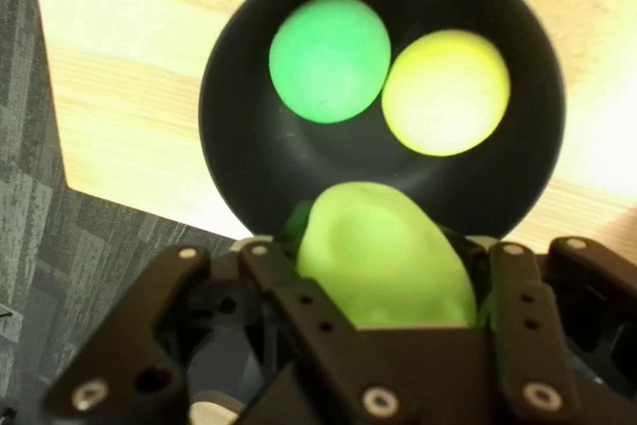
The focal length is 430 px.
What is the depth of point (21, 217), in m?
1.698
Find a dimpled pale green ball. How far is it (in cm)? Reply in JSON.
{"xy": [377, 254], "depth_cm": 13.3}
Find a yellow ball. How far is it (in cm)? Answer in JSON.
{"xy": [445, 99], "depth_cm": 19.5}
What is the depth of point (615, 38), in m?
0.213
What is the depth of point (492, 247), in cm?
12.6
